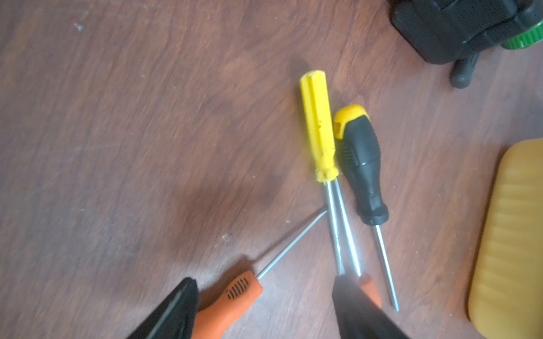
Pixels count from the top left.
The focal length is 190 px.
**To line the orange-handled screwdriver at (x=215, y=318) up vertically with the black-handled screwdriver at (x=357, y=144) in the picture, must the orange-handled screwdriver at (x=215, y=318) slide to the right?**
yes

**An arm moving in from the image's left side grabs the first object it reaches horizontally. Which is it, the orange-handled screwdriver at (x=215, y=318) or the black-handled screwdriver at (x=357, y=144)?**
the orange-handled screwdriver

